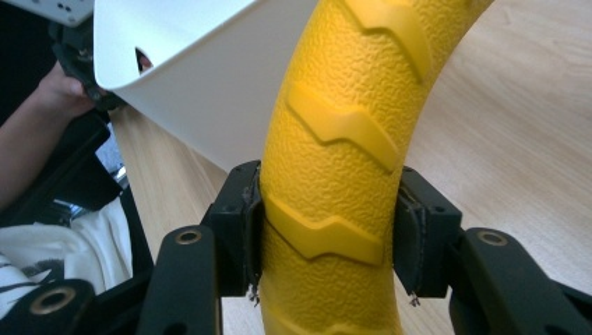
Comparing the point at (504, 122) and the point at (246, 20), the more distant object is the point at (504, 122).
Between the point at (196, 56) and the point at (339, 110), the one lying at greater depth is the point at (196, 56).
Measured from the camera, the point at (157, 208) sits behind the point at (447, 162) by 3.8 in.
